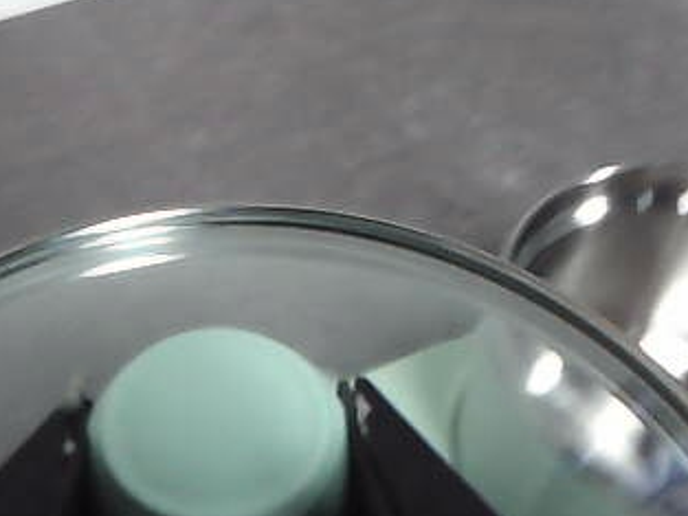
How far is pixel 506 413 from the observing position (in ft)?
0.559

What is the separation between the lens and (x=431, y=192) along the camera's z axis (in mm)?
556

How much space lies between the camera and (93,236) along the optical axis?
17.4 centimetres

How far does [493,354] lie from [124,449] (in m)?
0.084

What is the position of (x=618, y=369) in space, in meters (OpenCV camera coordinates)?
(0.042, 0.017, 0.162)

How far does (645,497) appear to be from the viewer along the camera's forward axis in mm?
163

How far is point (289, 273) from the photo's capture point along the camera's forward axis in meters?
0.174

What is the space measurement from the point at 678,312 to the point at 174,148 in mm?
281

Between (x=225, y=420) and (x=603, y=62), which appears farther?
(x=603, y=62)

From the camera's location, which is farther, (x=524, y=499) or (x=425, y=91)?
(x=425, y=91)

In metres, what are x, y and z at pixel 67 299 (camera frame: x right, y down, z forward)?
(-0.047, 0.007, 0.167)

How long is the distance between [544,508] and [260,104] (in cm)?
44.9

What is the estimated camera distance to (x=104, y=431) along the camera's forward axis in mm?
102

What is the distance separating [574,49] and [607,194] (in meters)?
0.314

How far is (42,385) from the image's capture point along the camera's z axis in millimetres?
158

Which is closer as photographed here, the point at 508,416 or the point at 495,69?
the point at 508,416

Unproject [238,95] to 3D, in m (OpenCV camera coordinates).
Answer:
(-0.063, -0.098, 0.594)

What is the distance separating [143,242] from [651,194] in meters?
0.249

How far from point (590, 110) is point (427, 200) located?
13.3 centimetres

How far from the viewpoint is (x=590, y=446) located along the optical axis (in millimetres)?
167

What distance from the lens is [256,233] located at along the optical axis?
0.178 meters

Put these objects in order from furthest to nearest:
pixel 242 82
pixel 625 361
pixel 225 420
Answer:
pixel 242 82, pixel 625 361, pixel 225 420

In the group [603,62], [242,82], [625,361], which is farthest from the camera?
[603,62]
